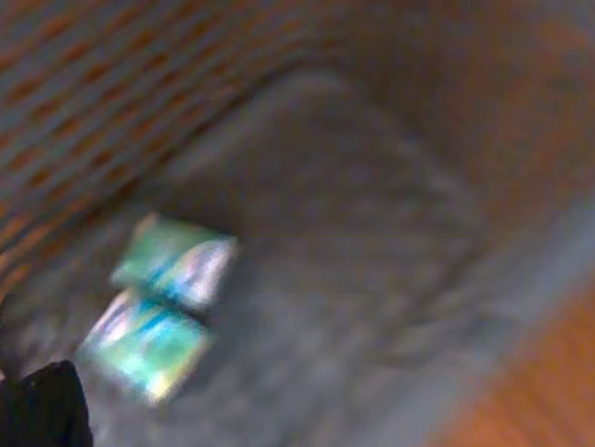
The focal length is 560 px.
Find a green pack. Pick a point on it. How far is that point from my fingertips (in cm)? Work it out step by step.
Where the fingertips would meet: at (360, 389), depth ≈ 9.5 cm
Green pack: at (178, 256), depth ≈ 42.8 cm
Ahead = object depth - fingertip depth = 42.8 - 9.5 = 33.3 cm
Right of the fingertips ≈ -14.3 cm
Down from the fingertips ≈ 1.6 cm
Total distance = √(ahead² + right² + down²) = √(33.3² + (-14.3)² + 1.6²) = 36.3 cm
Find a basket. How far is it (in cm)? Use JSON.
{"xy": [354, 69], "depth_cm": 49.7}
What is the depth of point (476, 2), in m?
0.312
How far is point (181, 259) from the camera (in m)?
0.426
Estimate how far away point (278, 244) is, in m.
0.456
